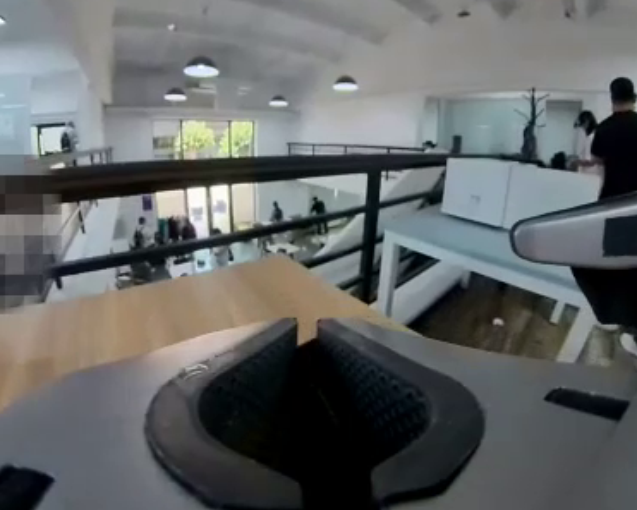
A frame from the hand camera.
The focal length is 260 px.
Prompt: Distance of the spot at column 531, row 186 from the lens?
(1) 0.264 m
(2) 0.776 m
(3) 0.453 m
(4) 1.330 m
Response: (2)

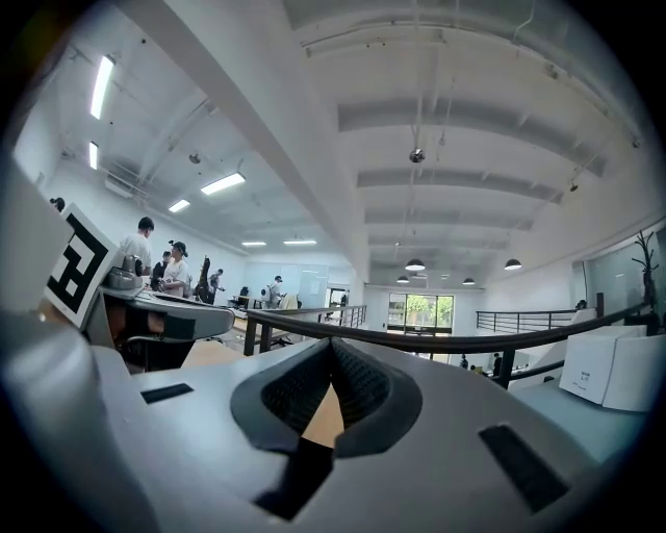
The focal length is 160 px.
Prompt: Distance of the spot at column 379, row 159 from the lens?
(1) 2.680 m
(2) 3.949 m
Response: (1)

